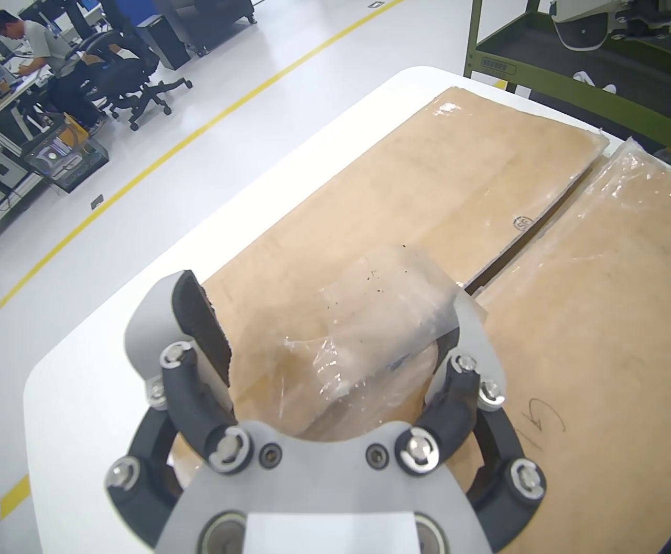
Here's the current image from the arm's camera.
[INFO] the green rack at (550, 85) z-depth: 608mm
[INFO] distance from pixel (190, 513) to the green rack at (550, 85): 1020mm
[INFO] depth reading for pixel (57, 326): 1338mm
[INFO] Distance (pixel (553, 494), pixel (516, 53)): 1112mm
